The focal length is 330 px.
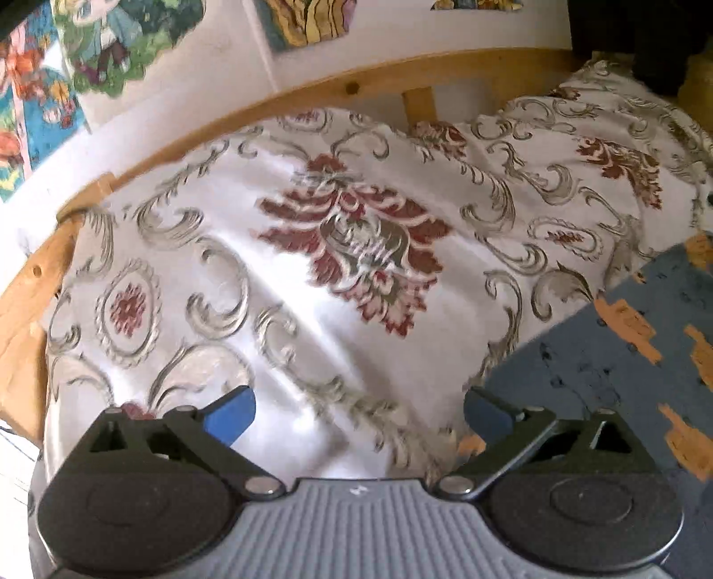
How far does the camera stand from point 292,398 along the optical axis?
0.186m

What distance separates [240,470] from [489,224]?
288 mm

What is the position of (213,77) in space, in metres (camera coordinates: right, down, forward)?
(-0.221, -0.350, 0.372)

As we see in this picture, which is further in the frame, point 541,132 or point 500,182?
point 541,132

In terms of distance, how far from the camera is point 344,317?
22.4cm

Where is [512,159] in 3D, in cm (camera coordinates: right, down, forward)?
(17.8, -17.5, 32.9)

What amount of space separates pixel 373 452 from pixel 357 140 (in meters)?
0.305

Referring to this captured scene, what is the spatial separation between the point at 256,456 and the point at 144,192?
25.7 centimetres

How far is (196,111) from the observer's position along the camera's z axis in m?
0.394

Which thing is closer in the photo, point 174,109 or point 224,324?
point 224,324

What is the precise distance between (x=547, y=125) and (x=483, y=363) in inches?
14.64

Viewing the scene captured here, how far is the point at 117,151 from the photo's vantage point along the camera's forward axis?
37.5cm

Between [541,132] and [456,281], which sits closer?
[456,281]

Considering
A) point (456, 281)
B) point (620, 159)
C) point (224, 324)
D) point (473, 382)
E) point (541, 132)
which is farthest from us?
point (541, 132)

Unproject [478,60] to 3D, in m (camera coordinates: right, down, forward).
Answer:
(0.205, -0.430, 0.425)

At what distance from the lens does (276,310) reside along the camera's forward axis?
0.209 meters

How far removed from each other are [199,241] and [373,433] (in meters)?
0.178

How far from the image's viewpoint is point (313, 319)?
0.705 ft

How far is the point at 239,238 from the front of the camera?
223 millimetres

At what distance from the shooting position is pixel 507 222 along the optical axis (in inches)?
11.23

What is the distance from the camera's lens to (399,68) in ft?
1.341

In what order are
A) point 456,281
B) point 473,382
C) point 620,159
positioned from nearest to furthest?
point 473,382, point 456,281, point 620,159

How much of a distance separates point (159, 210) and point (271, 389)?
0.179 metres
